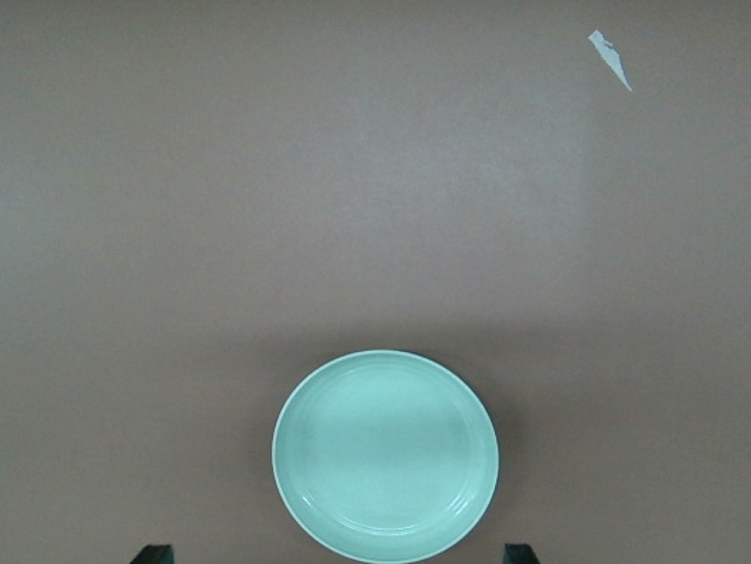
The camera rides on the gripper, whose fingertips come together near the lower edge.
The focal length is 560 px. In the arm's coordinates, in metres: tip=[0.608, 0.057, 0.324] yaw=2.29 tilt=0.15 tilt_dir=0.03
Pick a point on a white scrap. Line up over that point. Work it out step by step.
White scrap: pixel (610, 57)
Spot straight below the gripper: (400, 340)
Error right in the image ≈ 0.168 m
Error up in the image ≈ 0.224 m
Image right, in the arm's axes = (cos(yaw), sin(yaw)) = (cos(2.29), sin(2.29)) = (-0.659, 0.752)
Image up, in the arm's axes = (-sin(yaw), cos(yaw)) = (-0.752, -0.659)
Move = error right × image right + error up × image up = 0.168 × (-0.659, 0.752) + 0.224 × (-0.752, -0.659) = (-0.279, -0.021) m
Target = tip + move = (0.608, 0.057) + (-0.279, -0.021) = (0.329, 0.036) m
Distance to move = √((-0.279)² + (-0.021)²) = 0.280 m
Already lined up (within 0.02 m)? 0.280 ≥ 0.02, so no
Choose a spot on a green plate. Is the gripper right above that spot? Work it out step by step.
Green plate: pixel (385, 458)
Spot straight below the gripper: (400, 340)
Error right in the image ≈ -0.014 m
Error up in the image ≈ -0.107 m
Image right, in the arm's axes = (cos(yaw), sin(yaw)) = (cos(2.29), sin(2.29)) = (-0.659, 0.752)
Image up, in the arm's axes = (-sin(yaw), cos(yaw)) = (-0.752, -0.659)
Move = error right × image right + error up × image up = -0.014 × (-0.659, 0.752) + (-0.107) × (-0.752, -0.659) = (0.090, 0.060) m
Target = tip + move = (0.608, 0.057) + (0.090, 0.060) = (0.698, 0.117) m
Distance to move = √(0.090² + 0.060²) = 0.108 m
Lined up (within 0.02 m)? 0.108 ≥ 0.02, so no
